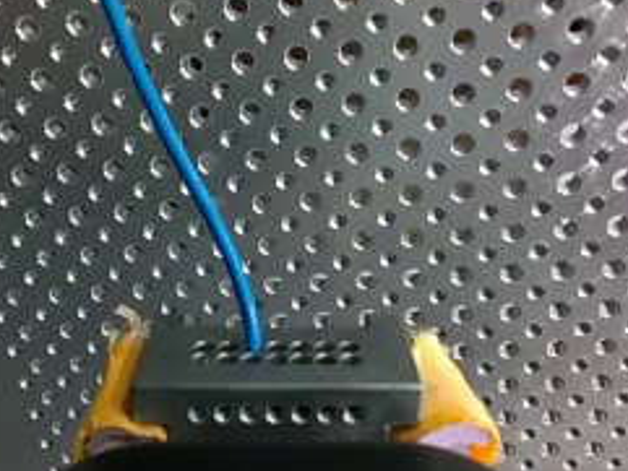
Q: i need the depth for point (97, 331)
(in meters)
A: approximately 0.360 m
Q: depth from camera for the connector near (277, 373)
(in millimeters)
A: approximately 109 mm
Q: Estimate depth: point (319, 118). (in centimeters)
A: approximately 30.5 cm
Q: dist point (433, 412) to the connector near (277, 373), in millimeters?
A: approximately 23 mm
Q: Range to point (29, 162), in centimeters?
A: approximately 31.9 cm
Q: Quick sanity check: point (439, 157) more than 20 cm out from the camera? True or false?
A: true
